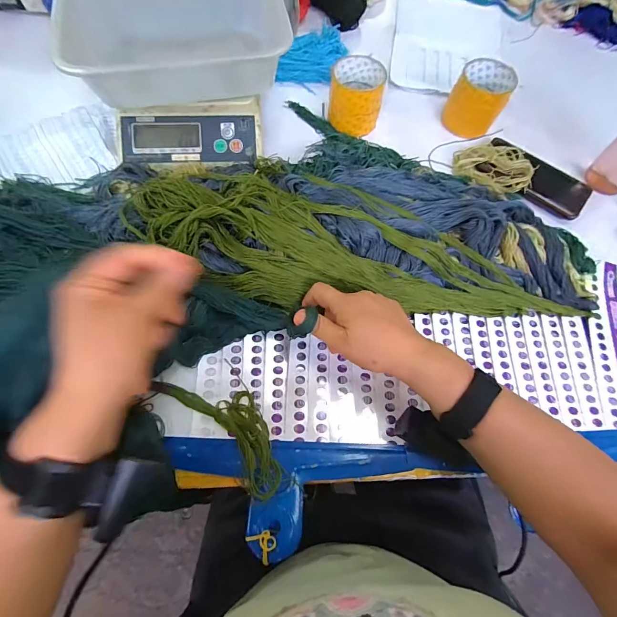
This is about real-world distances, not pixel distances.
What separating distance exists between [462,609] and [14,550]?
0.294 m

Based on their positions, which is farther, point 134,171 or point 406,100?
point 406,100

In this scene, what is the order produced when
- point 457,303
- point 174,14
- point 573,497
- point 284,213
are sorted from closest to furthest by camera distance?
point 573,497, point 284,213, point 457,303, point 174,14

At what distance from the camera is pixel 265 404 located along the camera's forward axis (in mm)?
384

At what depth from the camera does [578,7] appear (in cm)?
69.1

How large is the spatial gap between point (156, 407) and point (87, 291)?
18.3 centimetres

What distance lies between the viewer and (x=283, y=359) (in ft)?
1.327

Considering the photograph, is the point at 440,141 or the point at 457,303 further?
the point at 440,141

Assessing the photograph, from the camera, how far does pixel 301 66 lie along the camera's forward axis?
581mm

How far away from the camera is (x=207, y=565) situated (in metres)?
0.446

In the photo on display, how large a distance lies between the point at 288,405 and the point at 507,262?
32.6cm

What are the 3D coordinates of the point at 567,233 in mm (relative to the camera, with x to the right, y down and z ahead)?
(371, -107, 486)

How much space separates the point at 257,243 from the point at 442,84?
49.8 cm

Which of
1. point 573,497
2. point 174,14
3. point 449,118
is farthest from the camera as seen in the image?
point 449,118

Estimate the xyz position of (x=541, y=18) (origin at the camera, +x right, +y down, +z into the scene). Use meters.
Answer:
(0.490, -0.610, 0.713)

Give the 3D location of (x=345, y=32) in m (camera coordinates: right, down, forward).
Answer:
(0.073, -0.539, 0.663)

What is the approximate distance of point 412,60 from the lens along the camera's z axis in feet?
2.044

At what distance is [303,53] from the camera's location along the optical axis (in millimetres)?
576

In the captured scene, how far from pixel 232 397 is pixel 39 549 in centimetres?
19.3

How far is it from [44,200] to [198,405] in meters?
0.348

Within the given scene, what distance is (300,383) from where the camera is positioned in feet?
1.290

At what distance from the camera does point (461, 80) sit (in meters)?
0.524

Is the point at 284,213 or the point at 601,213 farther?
the point at 601,213
